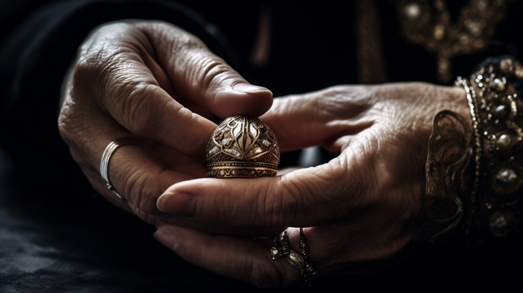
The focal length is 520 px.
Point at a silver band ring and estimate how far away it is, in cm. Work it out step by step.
Pixel: (108, 158)
Edges: (107, 188), (124, 137)
Span in pixels = √((124 - 107)² + (188 - 137)²) = 54 px
Real span ≈ 2.3 cm
Depth = focal length × real span / span in pixels = 520 × 2.3 / 54 = 22.1 cm
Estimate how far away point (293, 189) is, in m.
0.198
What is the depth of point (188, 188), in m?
0.194
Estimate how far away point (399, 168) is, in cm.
22.3
